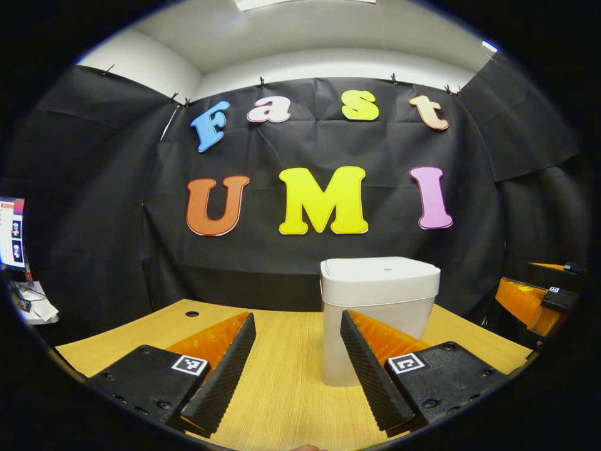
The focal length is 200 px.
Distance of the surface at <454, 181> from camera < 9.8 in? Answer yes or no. no
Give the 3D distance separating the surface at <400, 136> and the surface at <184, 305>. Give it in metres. About 1.154 m apart.
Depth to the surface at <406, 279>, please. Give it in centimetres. It's roughly 21.5 cm from the lens.
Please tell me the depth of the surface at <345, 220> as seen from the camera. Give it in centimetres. I'd estimate 68.7 cm.
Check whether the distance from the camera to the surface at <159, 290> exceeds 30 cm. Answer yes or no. yes
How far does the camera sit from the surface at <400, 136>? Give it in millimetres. Around 698 mm.
